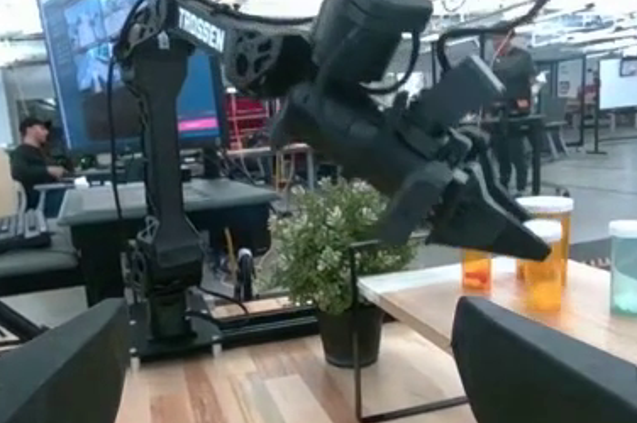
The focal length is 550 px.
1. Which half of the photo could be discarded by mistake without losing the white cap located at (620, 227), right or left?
left
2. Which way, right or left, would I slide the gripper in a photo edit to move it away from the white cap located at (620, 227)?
left
